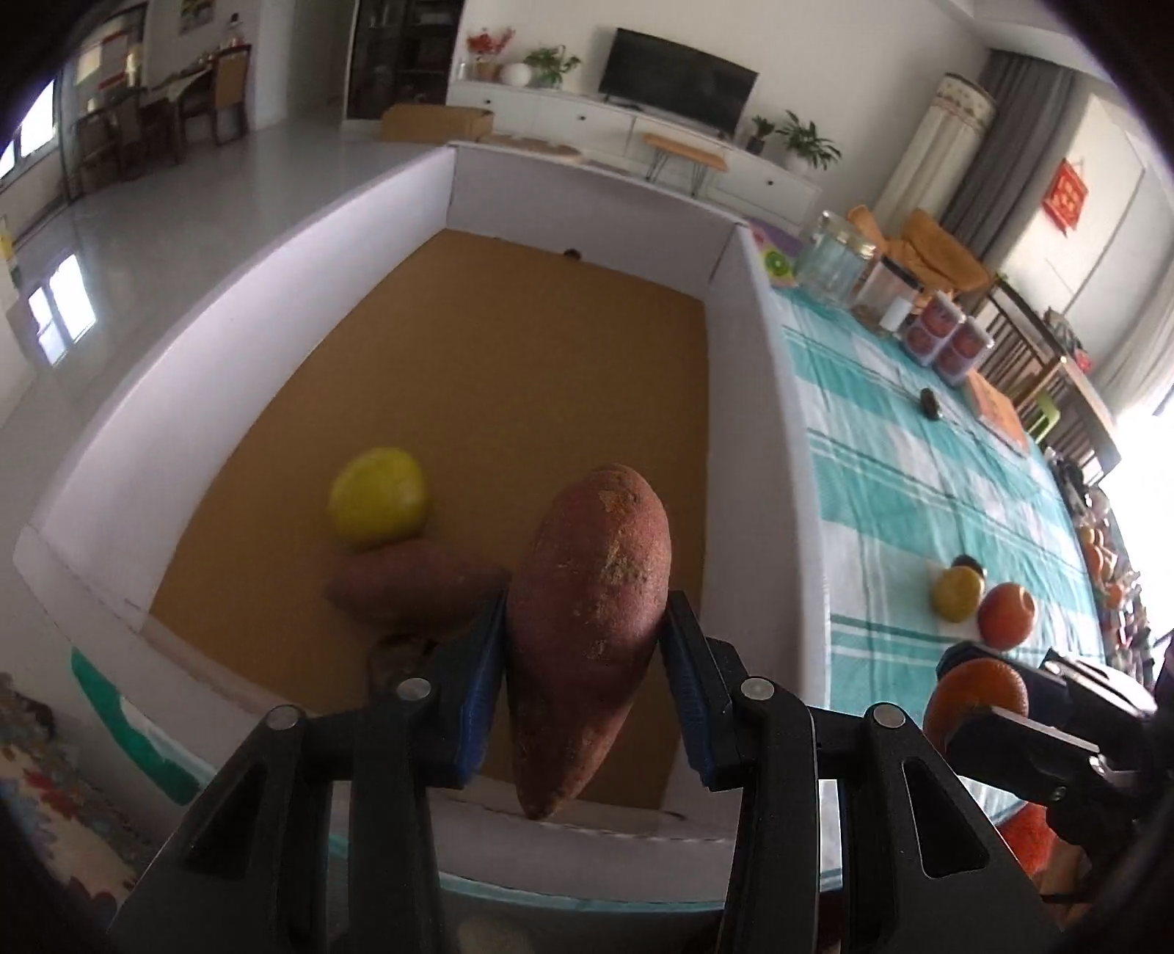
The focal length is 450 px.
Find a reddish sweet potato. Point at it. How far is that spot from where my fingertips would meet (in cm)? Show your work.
Where the fingertips would meet: pixel (580, 604), depth ≈ 13.1 cm
Reddish sweet potato: pixel (588, 591), depth ≈ 9.5 cm
Ahead = object depth - fingertip depth = 9.5 - 13.1 = -3.6 cm
Right of the fingertips ≈ 0.2 cm
Down from the fingertips ≈ -1.3 cm
Straight-line distance = √(ahead² + right² + down²) = √((-3.6)² + 0.2² + (-1.3)²) = 3.8 cm
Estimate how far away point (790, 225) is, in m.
2.310
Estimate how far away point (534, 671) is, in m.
0.092
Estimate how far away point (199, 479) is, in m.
0.182
